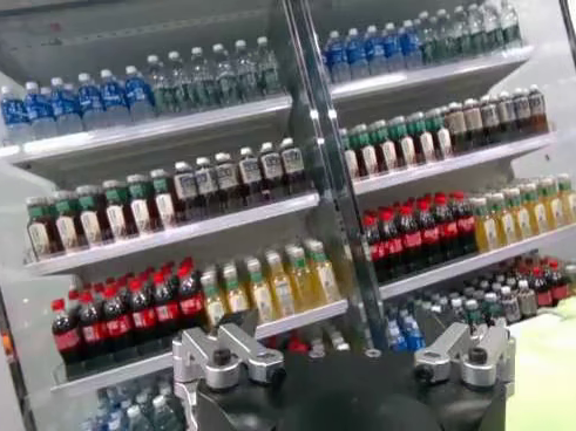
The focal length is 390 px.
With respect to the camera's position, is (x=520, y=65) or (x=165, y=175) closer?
(x=165, y=175)

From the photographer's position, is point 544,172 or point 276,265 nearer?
point 276,265

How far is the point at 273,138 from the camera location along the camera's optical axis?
1.531 m

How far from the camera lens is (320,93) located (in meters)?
1.201

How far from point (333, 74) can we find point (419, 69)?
0.315 m

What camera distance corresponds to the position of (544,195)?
1.388 metres

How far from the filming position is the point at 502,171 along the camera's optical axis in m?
1.728

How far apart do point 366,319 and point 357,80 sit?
82.6 cm

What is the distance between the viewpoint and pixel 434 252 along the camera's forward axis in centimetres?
133.0

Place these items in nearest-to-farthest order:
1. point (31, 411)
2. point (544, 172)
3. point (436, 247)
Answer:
point (31, 411), point (436, 247), point (544, 172)

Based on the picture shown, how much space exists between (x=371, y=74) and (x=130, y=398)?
54.27 inches

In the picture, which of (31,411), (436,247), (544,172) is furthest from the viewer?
(544,172)

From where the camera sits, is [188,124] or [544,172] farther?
[544,172]

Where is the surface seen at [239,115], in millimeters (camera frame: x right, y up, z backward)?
(-156, 328, -1290)

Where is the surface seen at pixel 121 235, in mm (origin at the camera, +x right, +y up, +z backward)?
(-510, -64, -1222)

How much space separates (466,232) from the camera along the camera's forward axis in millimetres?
1343

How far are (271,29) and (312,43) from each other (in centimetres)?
25.2

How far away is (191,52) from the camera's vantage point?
1.389 m

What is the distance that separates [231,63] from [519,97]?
3.540 feet

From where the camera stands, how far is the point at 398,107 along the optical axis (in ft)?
5.007

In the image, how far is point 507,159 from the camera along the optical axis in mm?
1718

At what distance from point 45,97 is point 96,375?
857 mm

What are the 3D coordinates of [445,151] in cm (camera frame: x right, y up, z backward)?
(57.1, 23.1, -137.0)
